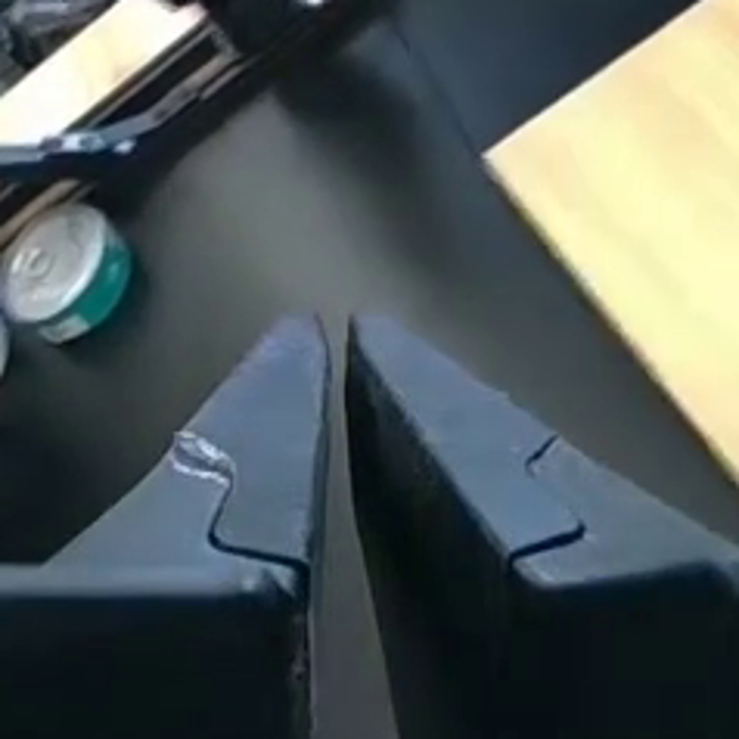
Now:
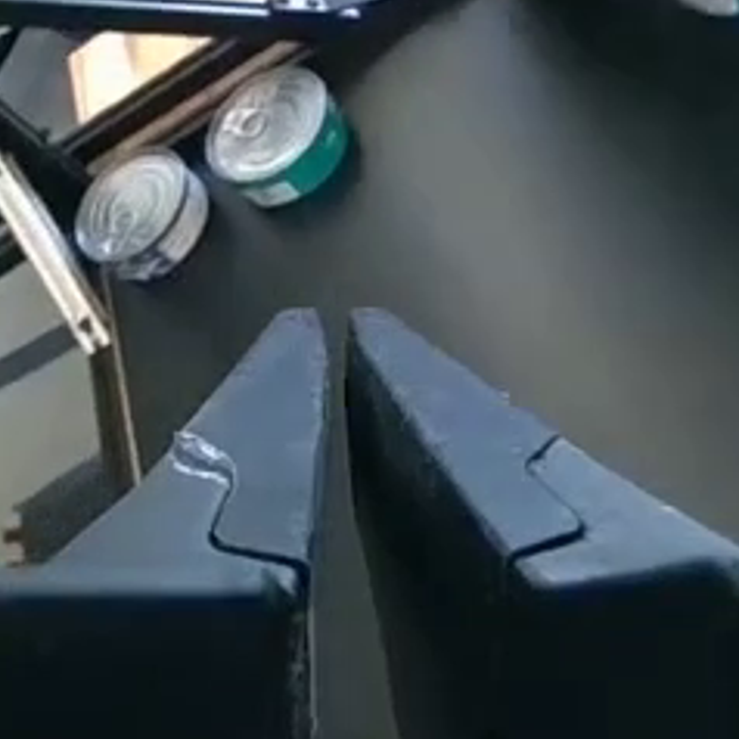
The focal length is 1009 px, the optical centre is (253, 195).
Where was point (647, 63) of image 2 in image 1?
[382, 175]
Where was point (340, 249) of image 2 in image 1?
[131, 374]
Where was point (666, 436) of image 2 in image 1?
hidden
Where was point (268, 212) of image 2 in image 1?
[61, 347]
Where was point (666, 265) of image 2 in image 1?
hidden
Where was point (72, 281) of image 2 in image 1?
out of view
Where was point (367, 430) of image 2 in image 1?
on the gripper
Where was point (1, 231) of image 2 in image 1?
out of view
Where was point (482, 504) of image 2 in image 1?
on the gripper
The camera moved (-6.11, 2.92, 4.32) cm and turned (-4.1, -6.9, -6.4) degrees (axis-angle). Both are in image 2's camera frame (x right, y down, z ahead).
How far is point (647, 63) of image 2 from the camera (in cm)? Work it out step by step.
Same point in image 1: (382, 175)
Lens distortion: small
With the camera's turn undone = (382, 175) rotated by (4.1, 6.9, 6.4) degrees = (514, 123)
Shift in x = 514 − 647 = -133 px
Pixels from centre = 514 − 253 = 261 px
Depth = (focal length × move right − pixels from centre × move ahead) / shift = (1009 × (-6.11) − 261 × 4.32) / (-133) = (-6164.99 − 1127.52) / (-133) = -7292.51 / (-133) = 54.8 cm
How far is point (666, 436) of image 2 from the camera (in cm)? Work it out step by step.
Same point in image 1: hidden, so can't triangulate
Depth ≈ 43.7 cm
